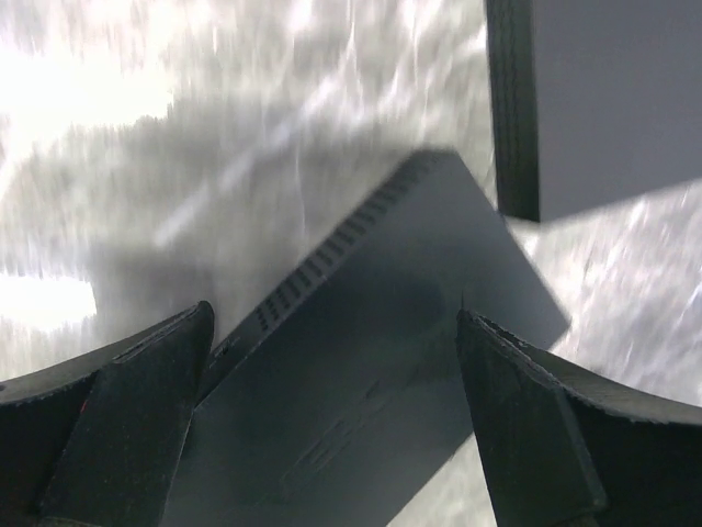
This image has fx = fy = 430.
the switch at pixel [373, 362] depth from viewpoint - 15 centimetres.
d(the switch at pixel [373, 362], the spot at pixel [409, 92]) - 10 centimetres.
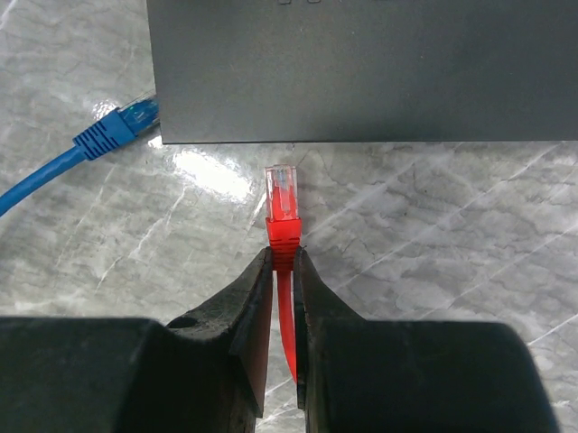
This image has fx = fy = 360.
the plug at pixel [282, 203] depth from viewpoint - 14 centimetres.
d(the switch at pixel [361, 68], the spot at pixel [493, 271]) - 11 centimetres.
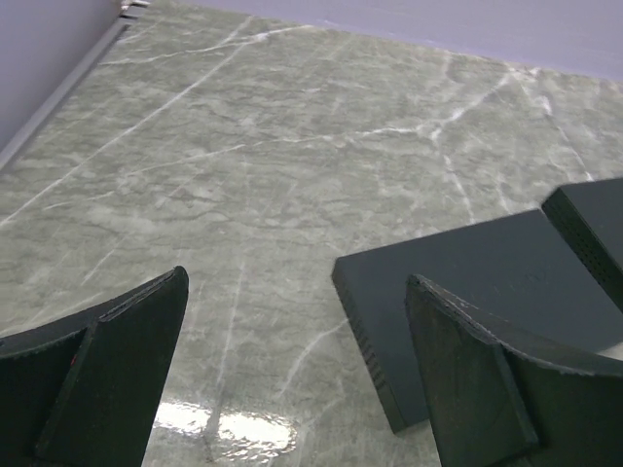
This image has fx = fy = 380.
the spot at pixel [295, 227] depth from viewpoint - 27 centimetres.
d(the spot at pixel [295, 227], the switch at pixel [487, 292]) - 13 centimetres.
